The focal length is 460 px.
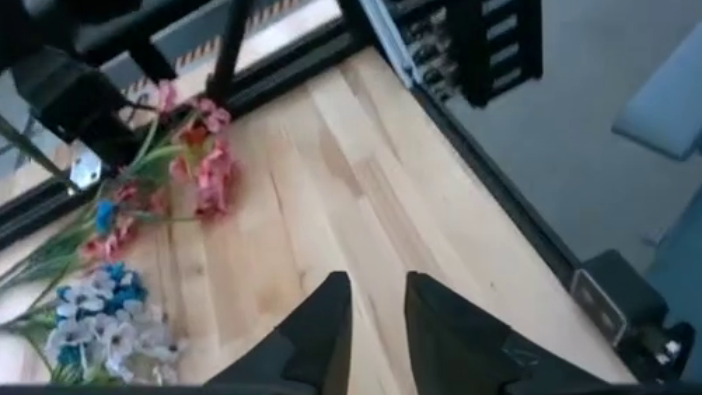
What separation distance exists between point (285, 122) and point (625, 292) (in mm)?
407

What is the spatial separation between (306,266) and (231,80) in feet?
0.899

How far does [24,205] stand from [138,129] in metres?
0.226

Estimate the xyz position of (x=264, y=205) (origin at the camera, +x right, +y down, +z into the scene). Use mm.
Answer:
(-94, 8, 486)

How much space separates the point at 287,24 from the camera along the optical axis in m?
0.676

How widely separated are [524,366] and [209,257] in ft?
1.449

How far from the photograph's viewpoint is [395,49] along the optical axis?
1.698 ft

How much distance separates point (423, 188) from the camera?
431 mm

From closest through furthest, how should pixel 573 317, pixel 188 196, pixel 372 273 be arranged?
pixel 573 317 → pixel 372 273 → pixel 188 196

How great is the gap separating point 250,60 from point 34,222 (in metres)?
0.371

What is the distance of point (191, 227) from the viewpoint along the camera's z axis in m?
0.504

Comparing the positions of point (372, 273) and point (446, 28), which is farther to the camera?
point (446, 28)

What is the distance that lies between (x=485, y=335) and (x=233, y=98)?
1.876 feet

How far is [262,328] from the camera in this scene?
0.396 metres

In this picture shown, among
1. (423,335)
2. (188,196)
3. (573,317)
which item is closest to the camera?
(423,335)

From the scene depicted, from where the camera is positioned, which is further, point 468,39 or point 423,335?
point 468,39

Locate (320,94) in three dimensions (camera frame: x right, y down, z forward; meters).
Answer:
(-0.039, -0.128, 0.567)

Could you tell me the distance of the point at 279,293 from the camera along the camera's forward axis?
16.23 inches

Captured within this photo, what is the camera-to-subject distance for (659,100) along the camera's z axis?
0.477 meters

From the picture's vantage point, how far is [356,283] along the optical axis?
0.393 m

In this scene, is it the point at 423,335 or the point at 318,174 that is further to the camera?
the point at 318,174

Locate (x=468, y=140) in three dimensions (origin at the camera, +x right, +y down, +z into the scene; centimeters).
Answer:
(11.4, -5.5, 44.6)

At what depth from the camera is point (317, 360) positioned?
0.063m
